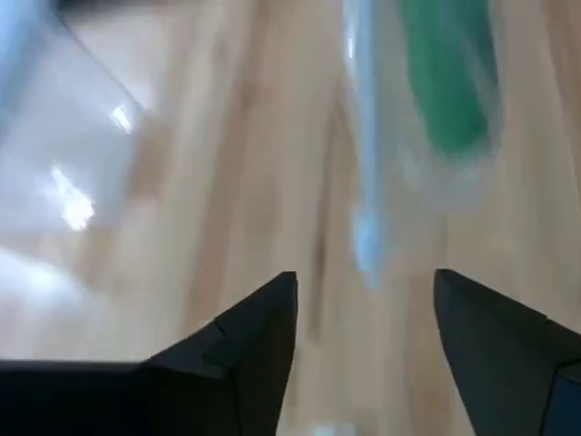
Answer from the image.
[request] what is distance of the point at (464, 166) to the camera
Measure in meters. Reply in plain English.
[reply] Looking through the camera, the point at (464, 166) is about 0.287 m away.
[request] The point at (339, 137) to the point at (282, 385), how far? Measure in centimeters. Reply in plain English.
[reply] The actual distance between the point at (339, 137) and the point at (282, 385) is close to 27.8 cm.
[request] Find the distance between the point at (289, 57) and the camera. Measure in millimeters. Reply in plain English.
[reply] The point at (289, 57) has a depth from the camera of 398 mm.
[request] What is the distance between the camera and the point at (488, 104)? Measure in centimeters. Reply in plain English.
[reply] Along the camera's viewing axis, the point at (488, 104) is 29.9 cm out.
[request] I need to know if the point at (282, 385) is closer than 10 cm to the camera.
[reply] yes
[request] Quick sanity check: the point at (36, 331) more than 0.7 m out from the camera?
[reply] no
